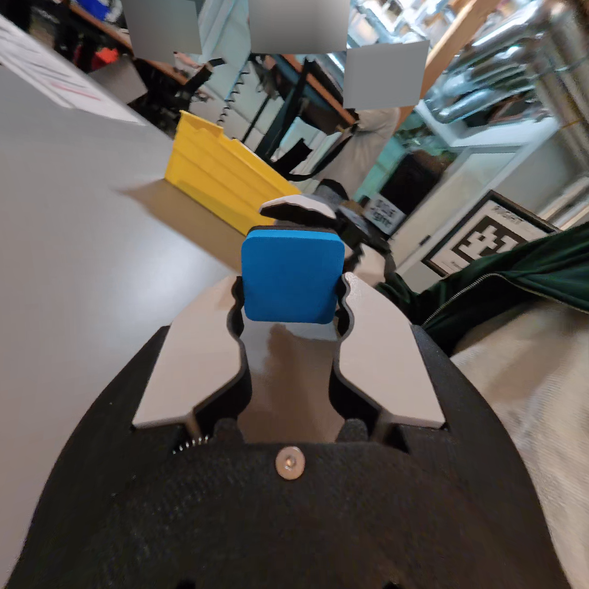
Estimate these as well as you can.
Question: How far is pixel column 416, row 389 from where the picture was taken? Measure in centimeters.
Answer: Estimated at 6.8 centimeters.

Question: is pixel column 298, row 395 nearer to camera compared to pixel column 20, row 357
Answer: Nope.

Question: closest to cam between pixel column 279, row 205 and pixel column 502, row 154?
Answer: Pixel column 279, row 205.

